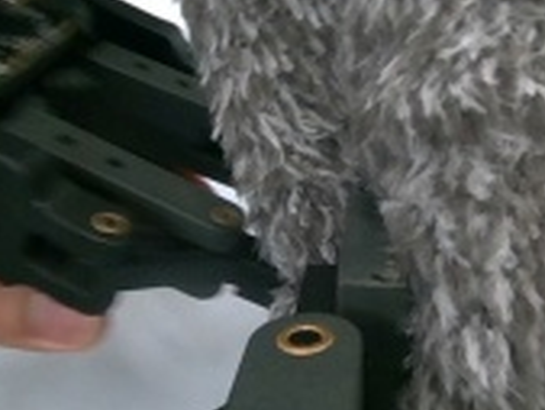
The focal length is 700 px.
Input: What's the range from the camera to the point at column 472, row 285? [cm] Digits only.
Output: 7.3
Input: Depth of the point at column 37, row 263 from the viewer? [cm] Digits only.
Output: 14.4
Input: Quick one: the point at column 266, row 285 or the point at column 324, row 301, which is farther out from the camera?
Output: point at column 266, row 285
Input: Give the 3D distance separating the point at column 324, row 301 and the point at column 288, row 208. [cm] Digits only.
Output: 1.9
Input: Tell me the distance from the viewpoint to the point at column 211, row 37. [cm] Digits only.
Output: 9.9
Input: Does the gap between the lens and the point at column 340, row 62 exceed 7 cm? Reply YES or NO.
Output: YES
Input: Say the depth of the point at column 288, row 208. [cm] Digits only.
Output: 10.0
